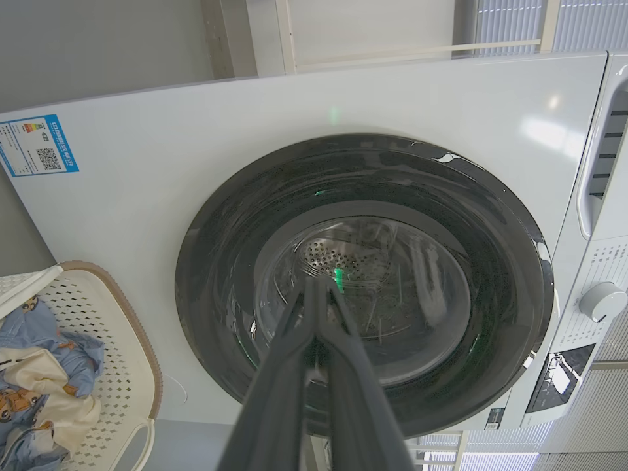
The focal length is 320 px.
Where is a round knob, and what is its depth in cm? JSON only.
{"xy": [603, 301], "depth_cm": 38.1}
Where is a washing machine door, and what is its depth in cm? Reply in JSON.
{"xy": [364, 288], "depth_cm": 46.5}
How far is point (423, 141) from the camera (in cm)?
28.8
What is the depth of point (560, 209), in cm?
33.6
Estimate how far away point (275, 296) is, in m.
0.424
